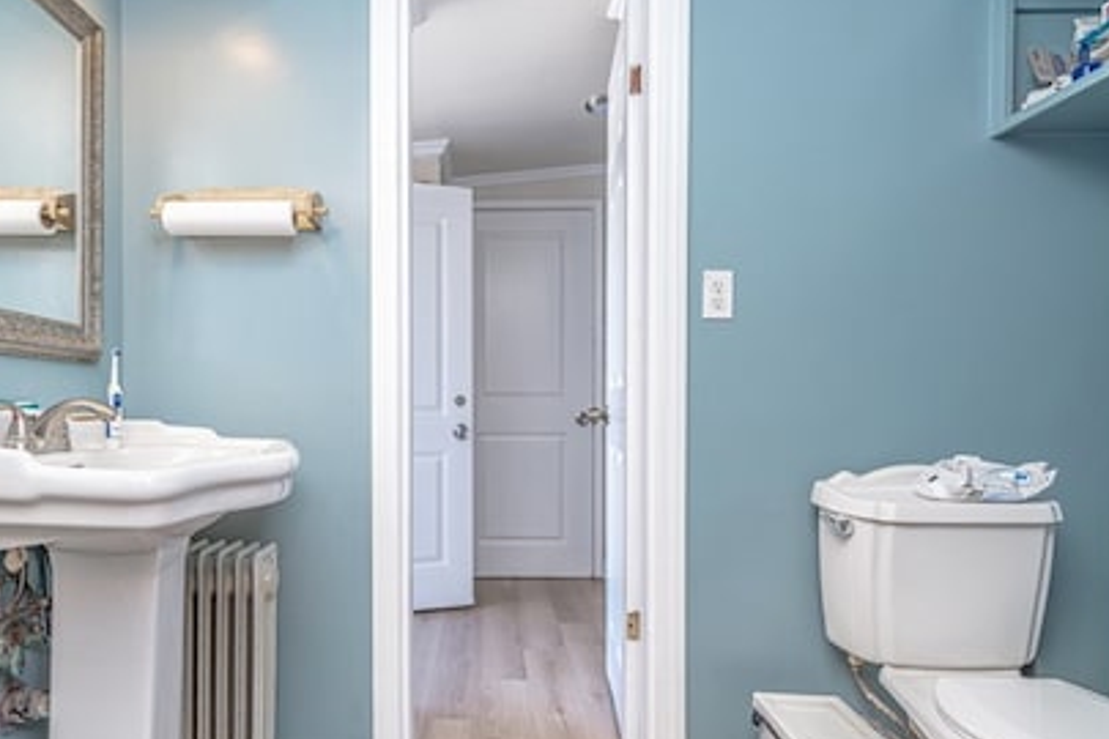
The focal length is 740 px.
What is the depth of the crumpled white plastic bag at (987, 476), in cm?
149.8
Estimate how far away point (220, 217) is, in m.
1.645
